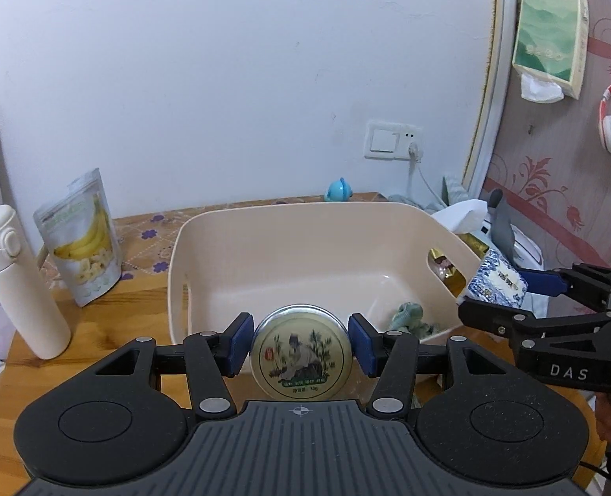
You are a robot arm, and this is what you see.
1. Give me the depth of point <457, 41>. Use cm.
53.5 cm.
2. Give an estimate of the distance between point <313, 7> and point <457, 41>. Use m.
My estimate is 0.402 m.
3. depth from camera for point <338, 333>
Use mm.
The camera is 130 mm from point <338, 333>.
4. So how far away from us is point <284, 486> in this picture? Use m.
0.038 m, roughly.
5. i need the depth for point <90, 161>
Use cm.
Looks like 41.8 cm.
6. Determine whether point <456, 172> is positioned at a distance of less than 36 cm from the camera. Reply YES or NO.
NO
